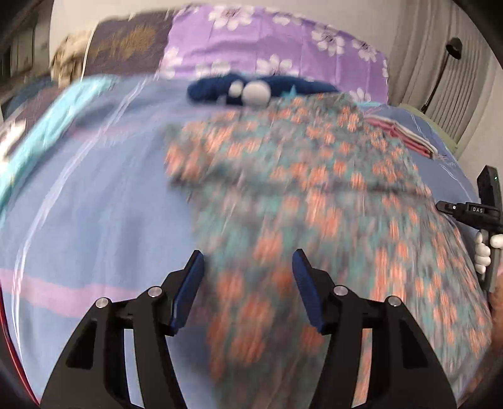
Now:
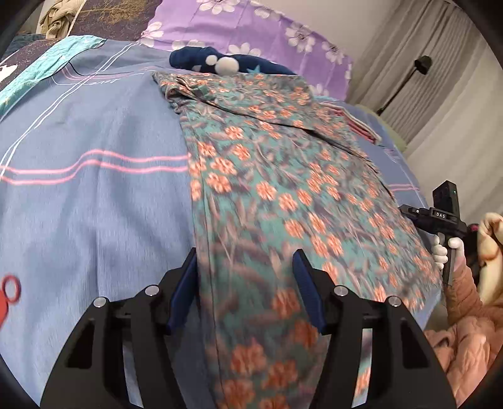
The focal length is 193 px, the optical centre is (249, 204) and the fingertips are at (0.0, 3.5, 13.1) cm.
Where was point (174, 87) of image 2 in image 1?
[178, 167]
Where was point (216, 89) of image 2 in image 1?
[241, 146]
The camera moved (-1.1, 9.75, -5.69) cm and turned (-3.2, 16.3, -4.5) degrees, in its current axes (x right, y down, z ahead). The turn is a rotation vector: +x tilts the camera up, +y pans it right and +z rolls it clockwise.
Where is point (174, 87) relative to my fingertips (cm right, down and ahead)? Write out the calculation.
Same point in image 1: (178, 167)
Lens distortion: too large to triangulate
Estimated depth ≈ 19.2 cm
Right of the camera ≈ -9.2 cm
Down from the camera ≈ -14.3 cm
Offset = (right, down, depth) − fingertips = (-9.2, -14.3, 19.2) − (0.0, 3.5, 13.1) = (-9.2, -17.8, 6.1) cm
Between the fingers? no
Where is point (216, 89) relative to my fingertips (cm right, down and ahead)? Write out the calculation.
Same point in image 1: (241, 146)
Lens distortion: too large to triangulate
Estimated depth ≈ 26.8 cm
Right of the camera ≈ -5.3 cm
Down from the camera ≈ -18.5 cm
Offset = (right, down, depth) − fingertips = (-5.3, -18.5, 26.8) − (0.0, 3.5, 13.1) = (-5.3, -22.0, 13.7) cm
Between the fingers? no
